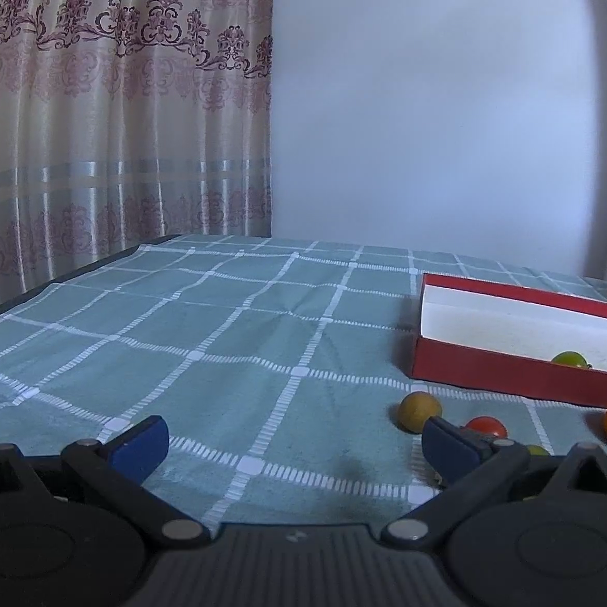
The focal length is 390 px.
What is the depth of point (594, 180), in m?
0.825
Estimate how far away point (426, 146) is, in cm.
106.1
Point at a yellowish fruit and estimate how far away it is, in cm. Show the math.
Position in the image: (419, 405)
Edge pixels: (400, 425), (434, 396)
Size in the image = sqrt((434 - 400)**2 + (425 - 396)**2) = 45 px
Physical size ~ 2.7 cm
Distance = focal length * physical size / size in the image = 390 * 2.7 / 45 = 23.4 cm
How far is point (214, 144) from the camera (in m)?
1.185
